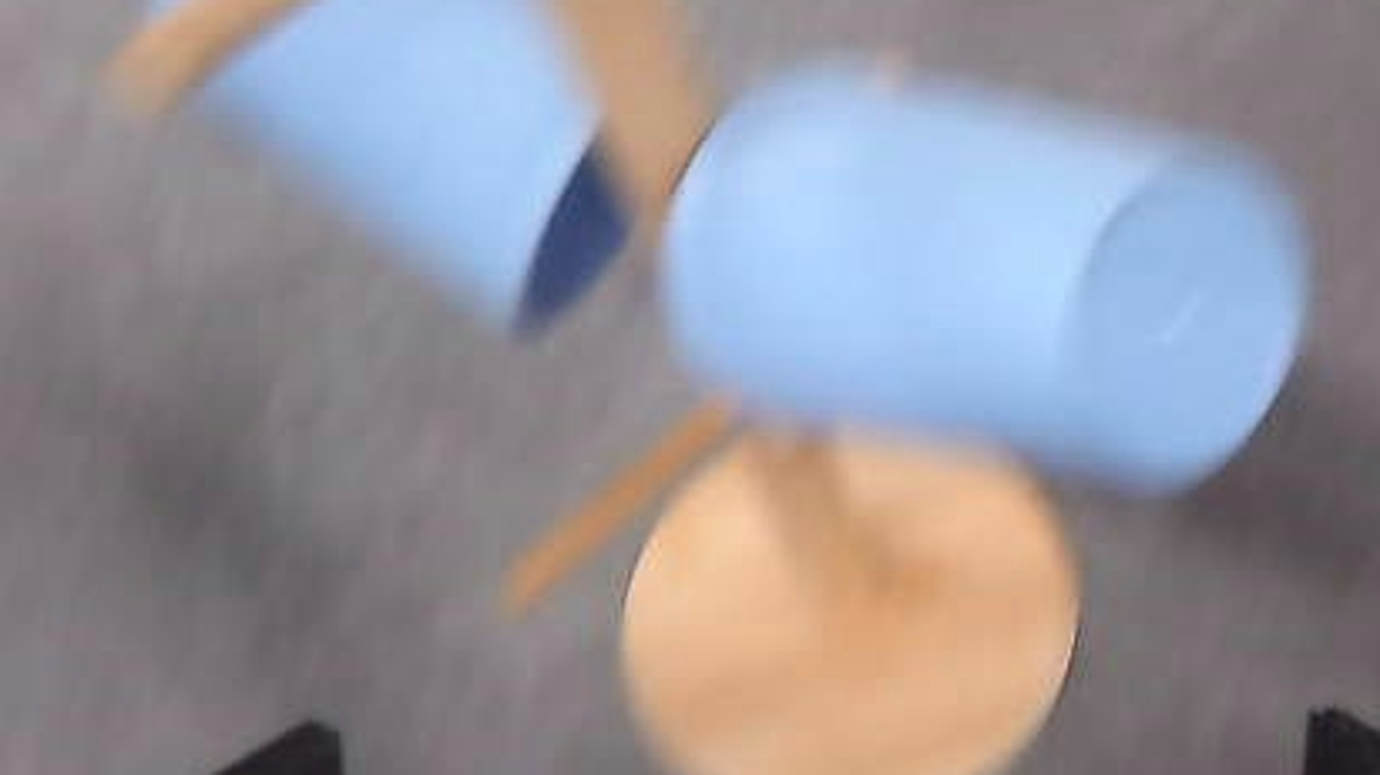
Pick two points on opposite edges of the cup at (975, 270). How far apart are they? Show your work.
Physical span ≈ 12.4 cm
Edge pixels: (674, 211), (1300, 334)
Span in pixels = √((1300 − 674)² + (334 − 211)²) = 638 px
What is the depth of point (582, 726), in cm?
49.5
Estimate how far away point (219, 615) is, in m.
0.55
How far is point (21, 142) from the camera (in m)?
0.73
